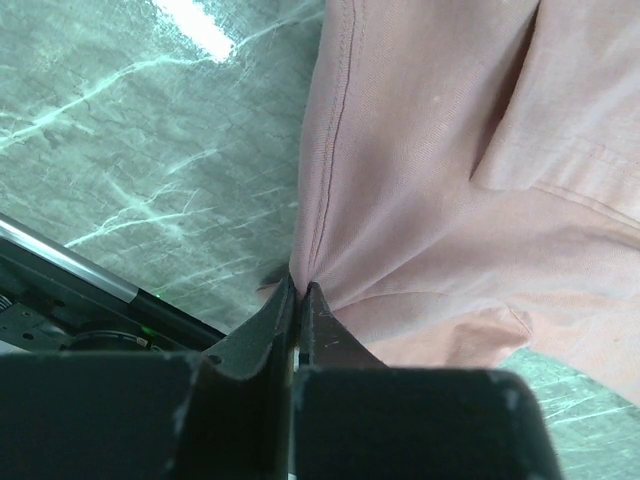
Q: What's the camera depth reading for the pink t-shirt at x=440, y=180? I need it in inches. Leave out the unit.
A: 7.5
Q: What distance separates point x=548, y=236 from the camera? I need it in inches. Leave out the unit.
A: 8.6
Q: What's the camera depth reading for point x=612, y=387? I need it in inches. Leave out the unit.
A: 12.9
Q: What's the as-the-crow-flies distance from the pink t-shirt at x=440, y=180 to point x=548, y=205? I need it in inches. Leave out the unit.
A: 2.7
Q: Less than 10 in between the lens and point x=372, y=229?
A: Yes.
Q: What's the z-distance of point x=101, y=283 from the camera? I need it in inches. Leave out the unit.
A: 9.0
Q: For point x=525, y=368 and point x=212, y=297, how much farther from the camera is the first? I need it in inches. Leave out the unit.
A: 2.8
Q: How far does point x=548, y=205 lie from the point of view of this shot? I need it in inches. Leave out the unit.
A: 8.3
